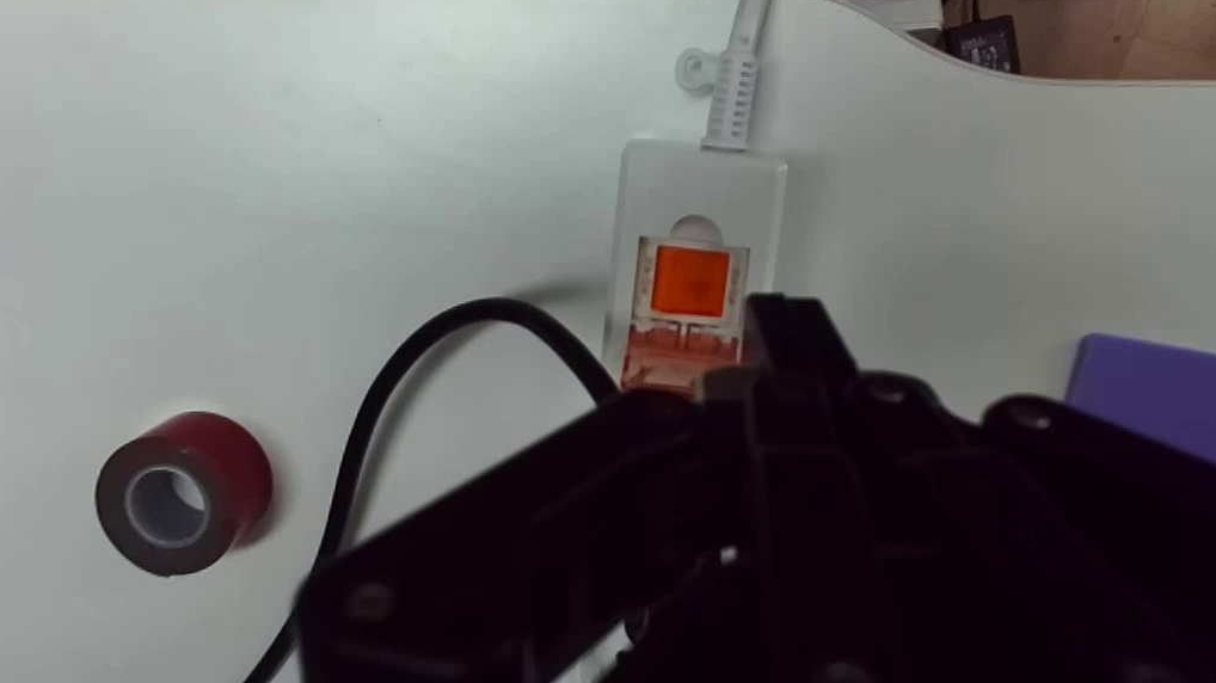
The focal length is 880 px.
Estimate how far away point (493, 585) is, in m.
0.089
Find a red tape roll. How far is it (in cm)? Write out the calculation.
Location: (221, 468)
Edges: (146, 434), (225, 553)
Span in pixels = sqrt((225 - 146)^2 + (553 - 434)^2) = 143 px
Real span: about 4.9 cm
Distance = focal length * real span / span in pixels = 880 * 4.9 / 143 = 30.2 cm
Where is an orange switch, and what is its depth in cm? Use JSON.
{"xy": [692, 283], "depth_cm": 25.9}
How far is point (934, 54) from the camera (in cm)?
27.8
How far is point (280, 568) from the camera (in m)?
0.328
